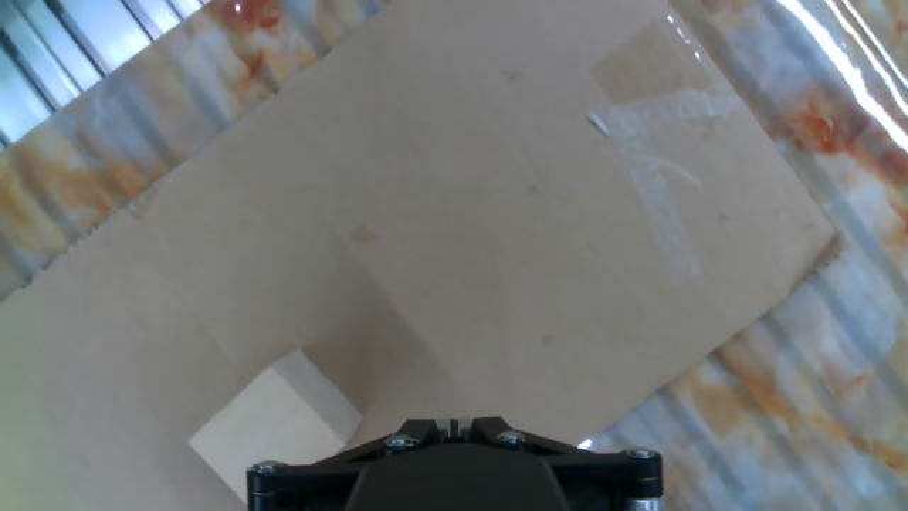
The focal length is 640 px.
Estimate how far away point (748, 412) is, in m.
0.41
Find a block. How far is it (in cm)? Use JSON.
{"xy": [288, 423], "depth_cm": 34.3}
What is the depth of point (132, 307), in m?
0.41
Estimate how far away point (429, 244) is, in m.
0.40
